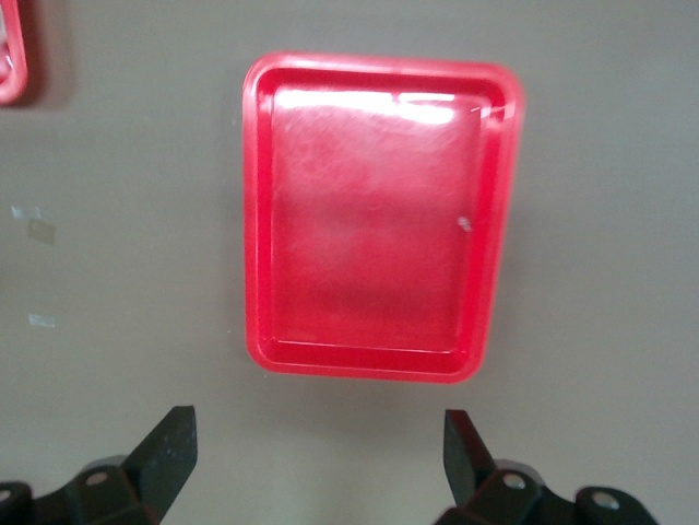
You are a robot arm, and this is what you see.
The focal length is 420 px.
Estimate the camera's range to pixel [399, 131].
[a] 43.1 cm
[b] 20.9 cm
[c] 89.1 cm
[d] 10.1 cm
[a]
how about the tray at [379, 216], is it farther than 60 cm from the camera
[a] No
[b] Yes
[a]
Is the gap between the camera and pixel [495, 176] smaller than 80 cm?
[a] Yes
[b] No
[a]
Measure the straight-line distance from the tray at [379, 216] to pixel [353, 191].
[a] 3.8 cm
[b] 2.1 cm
[a]
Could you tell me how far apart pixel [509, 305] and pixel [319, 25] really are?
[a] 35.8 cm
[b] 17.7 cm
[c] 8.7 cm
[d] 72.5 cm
[a]
